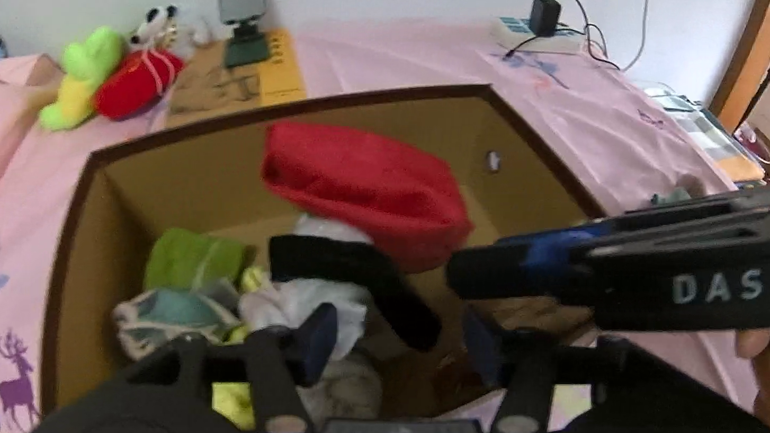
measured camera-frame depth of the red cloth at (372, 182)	23.6cm
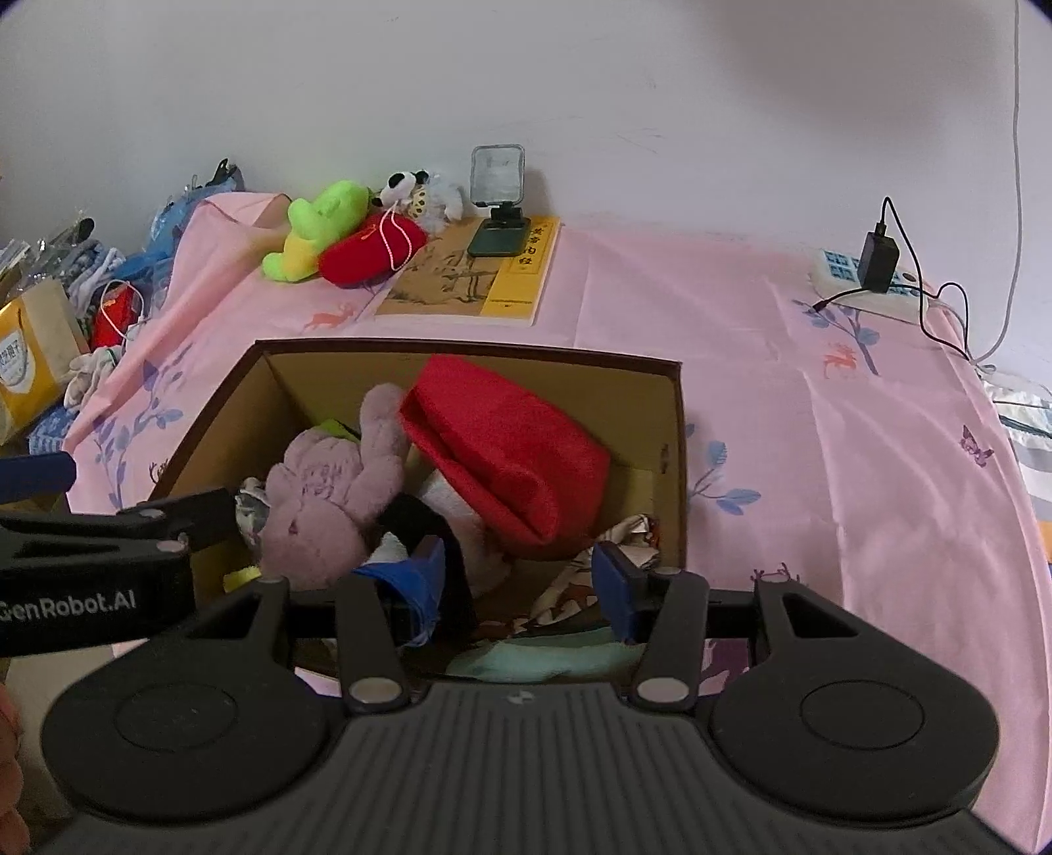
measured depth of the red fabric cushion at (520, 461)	27.5cm
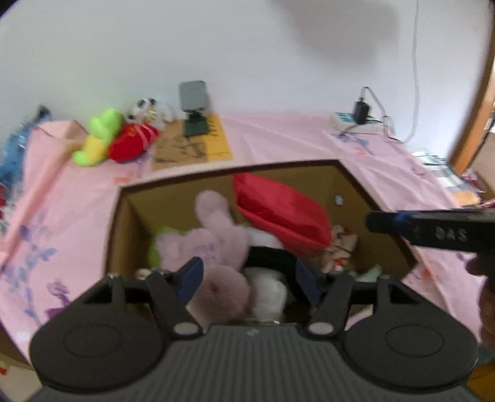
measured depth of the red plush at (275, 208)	26.6cm
